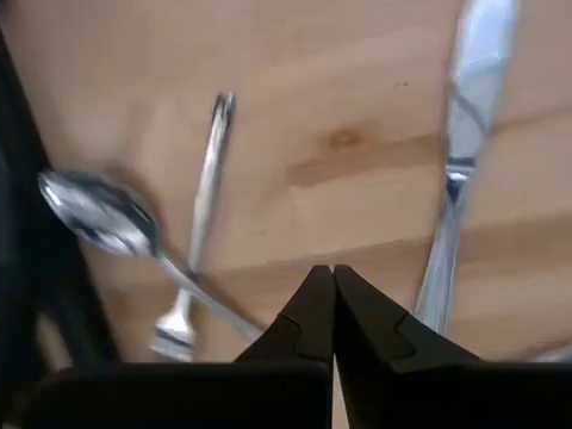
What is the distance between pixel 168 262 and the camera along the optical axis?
212 mm

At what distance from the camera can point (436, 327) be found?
0.634 ft

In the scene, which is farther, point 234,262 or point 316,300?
point 234,262

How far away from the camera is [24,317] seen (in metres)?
0.195

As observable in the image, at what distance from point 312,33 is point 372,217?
0.088 meters

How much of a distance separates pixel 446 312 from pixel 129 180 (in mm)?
177

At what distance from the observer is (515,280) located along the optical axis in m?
0.183

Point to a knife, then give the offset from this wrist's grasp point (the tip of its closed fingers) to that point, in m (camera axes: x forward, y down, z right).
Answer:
(461, 179), offset (0.066, -0.036, 0.069)

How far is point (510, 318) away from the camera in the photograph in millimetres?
188

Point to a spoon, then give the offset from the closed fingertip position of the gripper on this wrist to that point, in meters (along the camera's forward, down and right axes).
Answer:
(98,215), offset (0.085, -0.020, -0.106)

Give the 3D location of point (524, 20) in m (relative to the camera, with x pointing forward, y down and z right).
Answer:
(0.156, -0.080, 0.098)

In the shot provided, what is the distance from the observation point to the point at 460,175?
175 mm

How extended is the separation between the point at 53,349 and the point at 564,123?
280 mm

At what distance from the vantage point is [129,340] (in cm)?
22.8

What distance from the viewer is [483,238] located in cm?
18.1

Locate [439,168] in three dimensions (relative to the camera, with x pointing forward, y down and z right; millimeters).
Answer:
(176, -21, 70)

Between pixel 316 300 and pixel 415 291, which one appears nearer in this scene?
pixel 316 300

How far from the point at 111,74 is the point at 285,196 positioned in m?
0.105

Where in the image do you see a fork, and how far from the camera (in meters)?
(200, 227), 0.203 meters

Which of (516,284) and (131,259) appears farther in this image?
(131,259)
